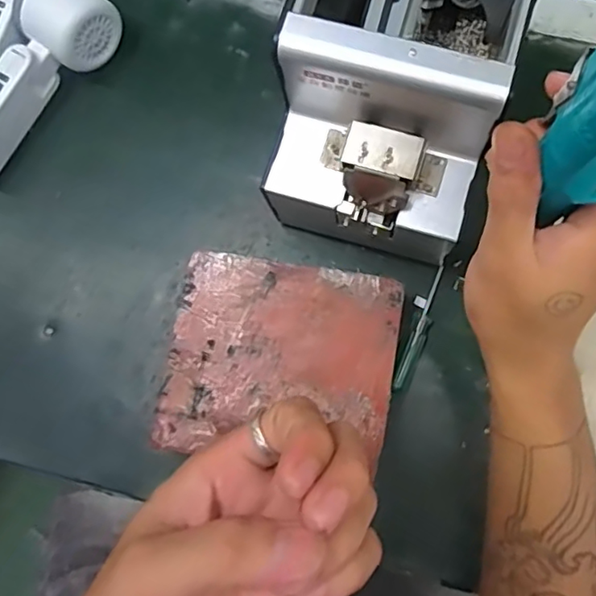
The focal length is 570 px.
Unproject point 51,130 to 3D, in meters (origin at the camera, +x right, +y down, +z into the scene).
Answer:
(-0.193, -0.134, 0.461)

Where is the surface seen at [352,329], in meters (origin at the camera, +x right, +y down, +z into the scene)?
(0.037, 0.019, 0.368)

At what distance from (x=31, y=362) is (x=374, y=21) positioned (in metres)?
0.332

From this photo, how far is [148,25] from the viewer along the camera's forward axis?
1.509 feet

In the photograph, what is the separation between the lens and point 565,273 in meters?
0.245

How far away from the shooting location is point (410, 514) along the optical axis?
0.386 metres

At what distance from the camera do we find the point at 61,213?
450 millimetres

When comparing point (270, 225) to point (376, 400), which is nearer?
point (376, 400)

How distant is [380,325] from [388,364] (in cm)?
2.5

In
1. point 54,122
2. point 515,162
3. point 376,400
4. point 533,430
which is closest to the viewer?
point 515,162

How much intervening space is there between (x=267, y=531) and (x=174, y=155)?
327 millimetres

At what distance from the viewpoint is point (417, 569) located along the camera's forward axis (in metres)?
0.382

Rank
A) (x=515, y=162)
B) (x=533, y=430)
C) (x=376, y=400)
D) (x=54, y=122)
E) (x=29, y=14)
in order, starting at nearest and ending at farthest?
1. (x=515, y=162)
2. (x=533, y=430)
3. (x=376, y=400)
4. (x=29, y=14)
5. (x=54, y=122)

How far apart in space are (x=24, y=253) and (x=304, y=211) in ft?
0.697

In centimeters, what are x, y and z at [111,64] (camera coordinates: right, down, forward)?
(-14.7, -18.8, 46.0)

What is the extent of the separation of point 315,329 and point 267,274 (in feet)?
0.157

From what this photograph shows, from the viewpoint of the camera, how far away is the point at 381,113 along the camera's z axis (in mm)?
338

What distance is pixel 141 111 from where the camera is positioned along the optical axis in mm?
458

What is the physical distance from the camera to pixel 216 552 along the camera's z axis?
0.632 ft

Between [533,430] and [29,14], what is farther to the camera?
[29,14]

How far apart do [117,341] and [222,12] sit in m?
0.267

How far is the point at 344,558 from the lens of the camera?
21.2 centimetres
